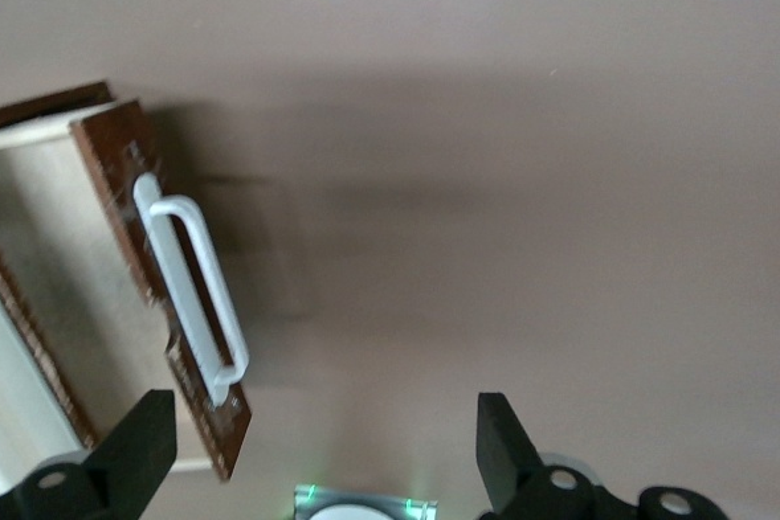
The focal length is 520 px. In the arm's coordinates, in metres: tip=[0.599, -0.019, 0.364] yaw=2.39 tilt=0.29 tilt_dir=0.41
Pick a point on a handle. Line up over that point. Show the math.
Handle: pixel (191, 289)
Spot straight below the gripper: (388, 107)
Error right in the image ≈ -0.151 m
Error up in the image ≈ -0.115 m
Image right, in the arm's axes = (cos(yaw), sin(yaw)) = (cos(2.39), sin(2.39)) = (-0.731, 0.683)
Image up, in the arm's axes = (-sin(yaw), cos(yaw)) = (-0.683, -0.731)
Move = error right × image right + error up × image up = -0.151 × (-0.731, 0.683) + (-0.115) × (-0.683, -0.731) = (0.189, -0.019) m
New position = tip + move = (0.599, -0.019) + (0.189, -0.019) = (0.788, -0.038) m
Distance to move = √(0.189² + (-0.019)²) = 0.190 m
Lined up before moving (within 0.02 m)? 0.190 ≥ 0.02, so no
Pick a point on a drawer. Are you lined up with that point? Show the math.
Drawer: pixel (39, 269)
Spot straight below the gripper: (388, 107)
Error right in the image ≈ -0.292 m
Error up in the image ≈ -0.110 m
Image right, in the arm's axes = (cos(yaw), sin(yaw)) = (cos(2.39), sin(2.39)) = (-0.731, 0.683)
Image up, in the arm's axes = (-sin(yaw), cos(yaw)) = (-0.683, -0.731)
Move = error right × image right + error up × image up = -0.292 × (-0.731, 0.683) + (-0.110) × (-0.683, -0.731) = (0.289, -0.119) m
New position = tip + move = (0.599, -0.019) + (0.289, -0.119) = (0.888, -0.138) m
Distance to move = √(0.289² + (-0.119)²) = 0.313 m
Lined up (within 0.02 m)? 0.313 ≥ 0.02, so no
